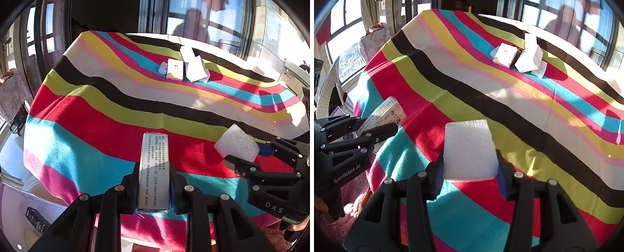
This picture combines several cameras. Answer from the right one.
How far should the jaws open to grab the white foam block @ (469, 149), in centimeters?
around 4.7 cm

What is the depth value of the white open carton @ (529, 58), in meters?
around 0.256 m

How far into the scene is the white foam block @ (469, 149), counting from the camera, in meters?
around 0.103 m

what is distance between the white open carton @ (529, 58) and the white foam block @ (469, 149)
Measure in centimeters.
around 29.1 cm

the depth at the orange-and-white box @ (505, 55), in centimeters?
around 29.5 cm

